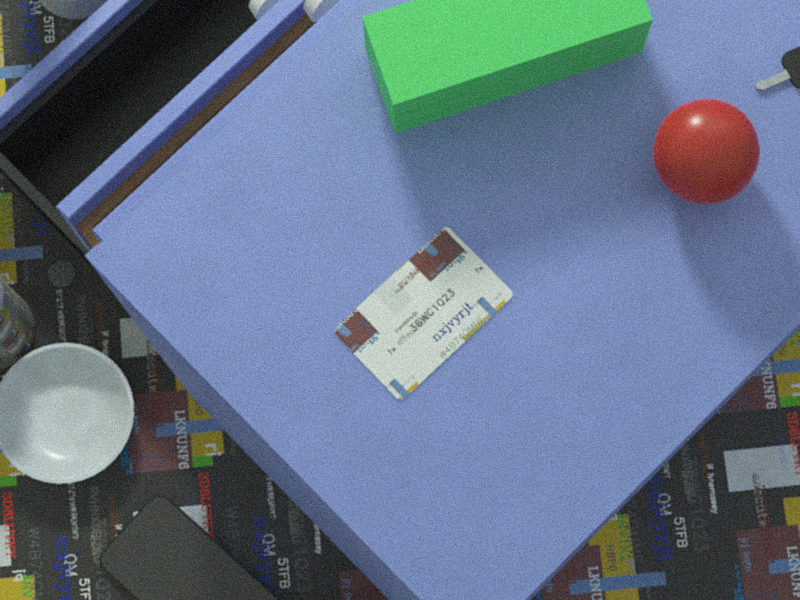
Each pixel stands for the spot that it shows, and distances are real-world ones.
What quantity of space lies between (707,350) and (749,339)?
0.93 inches

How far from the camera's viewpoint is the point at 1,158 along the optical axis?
1438 millimetres

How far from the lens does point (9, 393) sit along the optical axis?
147.4 cm

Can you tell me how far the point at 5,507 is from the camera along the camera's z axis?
1475mm

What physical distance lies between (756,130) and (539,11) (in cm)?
14.2

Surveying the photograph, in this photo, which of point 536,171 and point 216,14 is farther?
point 216,14

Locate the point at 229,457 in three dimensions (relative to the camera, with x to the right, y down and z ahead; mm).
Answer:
(-134, 124, 1481)

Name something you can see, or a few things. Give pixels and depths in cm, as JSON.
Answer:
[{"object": "coin", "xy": [61, 274], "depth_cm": 151.2}, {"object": "ball", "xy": [706, 151], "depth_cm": 98.4}]

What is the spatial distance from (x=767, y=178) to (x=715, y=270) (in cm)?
6.0

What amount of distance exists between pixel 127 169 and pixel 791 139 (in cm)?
41.2

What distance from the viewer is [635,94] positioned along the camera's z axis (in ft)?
3.443

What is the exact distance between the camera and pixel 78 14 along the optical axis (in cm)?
155.2

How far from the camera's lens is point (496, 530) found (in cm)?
99.9

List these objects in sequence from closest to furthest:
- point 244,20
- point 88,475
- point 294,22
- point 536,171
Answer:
point 536,171
point 294,22
point 88,475
point 244,20

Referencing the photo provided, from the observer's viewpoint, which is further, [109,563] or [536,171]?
[109,563]

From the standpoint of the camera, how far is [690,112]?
995mm

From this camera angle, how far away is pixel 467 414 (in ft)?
3.322

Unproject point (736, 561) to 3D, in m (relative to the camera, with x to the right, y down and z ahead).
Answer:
(0.260, 0.202, 1.457)
